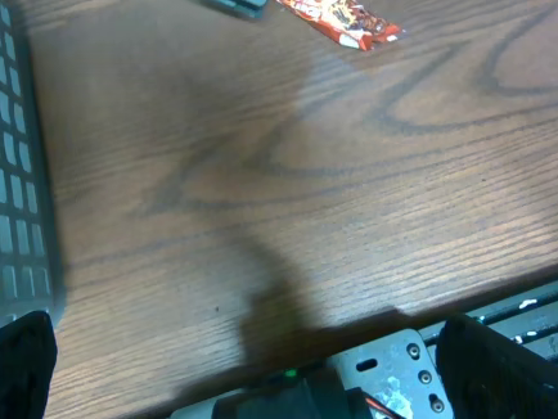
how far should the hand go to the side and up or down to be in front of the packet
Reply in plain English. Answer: The move is 0.087 metres to the right and 0.046 metres up.
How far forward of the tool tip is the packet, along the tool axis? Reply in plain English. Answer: 0.350 metres along the approach axis.
